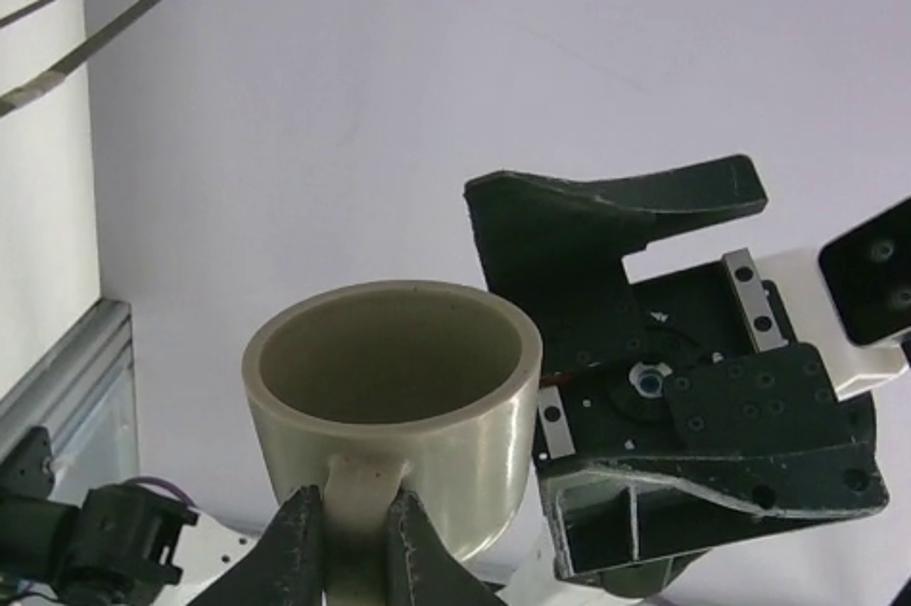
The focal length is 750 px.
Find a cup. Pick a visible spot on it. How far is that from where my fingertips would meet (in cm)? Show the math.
Where the fingertips would meet: pixel (354, 506), depth ≈ 14.9 cm
Cup: pixel (388, 388), depth ≈ 19.7 cm
Forward = object depth - fingertip depth = 19.7 - 14.9 = 4.8 cm
Right of the fingertips ≈ 0.9 cm
Down from the fingertips ≈ -2.5 cm
Straight-line distance = √(forward² + right² + down²) = √(4.8² + 0.9² + (-2.5)²) = 5.5 cm
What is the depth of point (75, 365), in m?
0.691
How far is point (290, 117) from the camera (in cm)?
67.2
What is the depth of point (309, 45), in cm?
63.7
